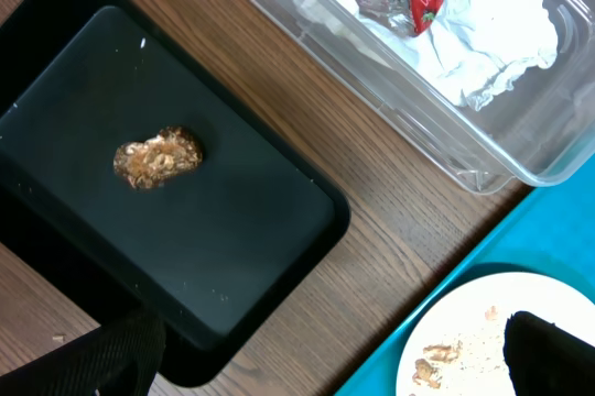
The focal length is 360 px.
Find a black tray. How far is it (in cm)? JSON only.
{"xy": [201, 248], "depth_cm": 29.4}
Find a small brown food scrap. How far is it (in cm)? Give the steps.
Location: (152, 161)
Edges: (117, 174), (197, 143)
Apparent span = √((197 - 117)² + (174 - 143)²) = 86 px
Actual span ≈ 6.6 cm
Depth = focal length · actual span / apparent span = 360 · 6.6 / 86 = 27.6 cm
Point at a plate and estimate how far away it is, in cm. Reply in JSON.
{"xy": [458, 330], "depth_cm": 29.7}
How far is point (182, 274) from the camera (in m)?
0.294
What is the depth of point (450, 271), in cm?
30.5
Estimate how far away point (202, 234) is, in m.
0.293
